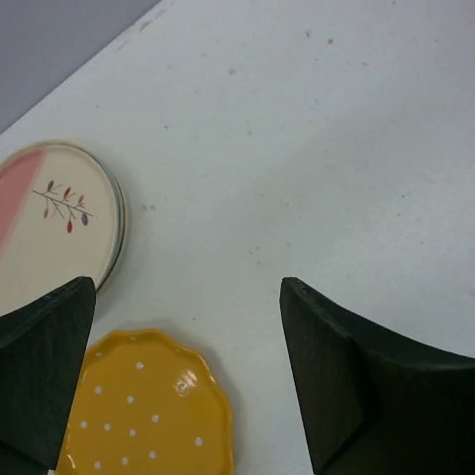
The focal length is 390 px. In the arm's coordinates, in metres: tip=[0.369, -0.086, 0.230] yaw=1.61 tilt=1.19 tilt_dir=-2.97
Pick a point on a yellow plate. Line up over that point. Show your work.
Yellow plate: at (147, 416)
Spot straight below the gripper: (278, 324)
Gap right in the picture ~ -0.127 m
Gap up in the picture ~ -0.083 m
Picture right, in the arm's axes = (cos(yaw), sin(yaw)) = (cos(1.61), sin(1.61)) = (-0.039, 0.999)
Picture up, in the arm's axes = (-sin(yaw), cos(yaw)) = (-0.999, -0.039)
Move = gap right * picture right + gap up * picture up = -0.127 * (-0.039, 0.999) + (-0.083) * (-0.999, -0.039) = (0.088, -0.124) m
Goal = tip + move = (0.369, -0.086) + (0.088, -0.124) = (0.457, -0.210) m
Distance to move = sqrt(0.088**2 + (-0.124)**2) = 0.152 m
Lined up already (within 0.02 m)? 0.152 >= 0.02, so no
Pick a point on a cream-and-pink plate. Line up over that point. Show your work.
Cream-and-pink plate: at (40, 222)
Spot straight below the gripper: (278, 324)
Gap right in the picture ~ -0.249 m
Gap up in the picture ~ 0.117 m
Picture right, in the arm's axes = (cos(yaw), sin(yaw)) = (cos(1.61), sin(1.61)) = (-0.039, 0.999)
Picture up, in the arm's axes = (-sin(yaw), cos(yaw)) = (-0.999, -0.039)
Move = gap right * picture right + gap up * picture up = -0.249 * (-0.039, 0.999) + 0.117 * (-0.999, -0.039) = (-0.107, -0.253) m
Goal = tip + move = (0.369, -0.086) + (-0.107, -0.253) = (0.262, -0.339) m
Distance to move = sqrt((-0.107)**2 + (-0.253)**2) = 0.275 m
Lined up already (within 0.02 m)? 0.275 >= 0.02, so no
